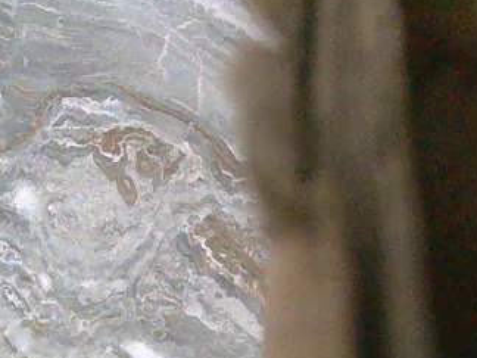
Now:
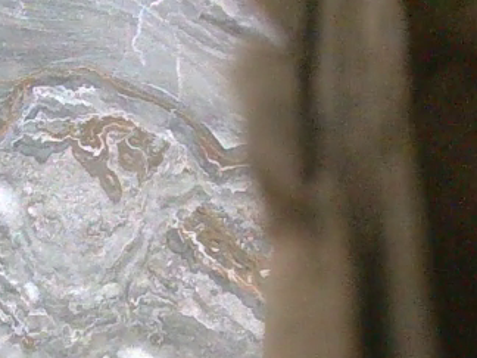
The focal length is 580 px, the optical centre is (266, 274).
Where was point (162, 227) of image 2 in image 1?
[173, 231]
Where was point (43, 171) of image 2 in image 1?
[65, 173]
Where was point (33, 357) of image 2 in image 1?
[41, 341]
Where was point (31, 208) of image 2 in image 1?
[51, 206]
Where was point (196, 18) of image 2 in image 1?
[220, 41]
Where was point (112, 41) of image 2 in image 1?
[139, 59]
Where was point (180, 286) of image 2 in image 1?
[186, 287]
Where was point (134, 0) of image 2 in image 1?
[162, 23]
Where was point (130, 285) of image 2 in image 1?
[137, 282]
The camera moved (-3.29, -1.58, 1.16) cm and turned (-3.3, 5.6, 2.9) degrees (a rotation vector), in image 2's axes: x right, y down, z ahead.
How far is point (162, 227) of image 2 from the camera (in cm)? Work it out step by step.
Match in image 1: (173, 231)
Lens distortion: small
Corrected for the turn = (173, 231) rotated by (3.3, -5.6, -2.9) degrees = (110, 202)
Parallax in x = 110 - 162 = -52 px
Pixels from centre = 110 - 266 = -156 px
Depth = (focal length * move right - pixels from centre * move ahead) / parallax = (580 * (-3.29) - (-156) * 1.16) / (-52) = (-1908.2 - (-180.96)) / (-52) = -1727.24 / (-52) = 33.2 cm
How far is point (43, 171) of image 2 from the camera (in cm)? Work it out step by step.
Match in image 1: (65, 173)
Lens distortion: small
Corrected for the turn = (65, 173) rotated by (3.3, -5.6, -2.9) degrees = (-10, 146)
Parallax in x = -10 - 43 = -53 px
Pixels from centre = -10 - 266 = -276 px
Depth = (focal length * move right - pixels from centre * move ahead) / parallax = (580 * (-3.29) - (-276) * 1.16) / (-53) = (-1908.2 - (-320.16)) / (-53) = -1588.04 / (-53) = 30.0 cm
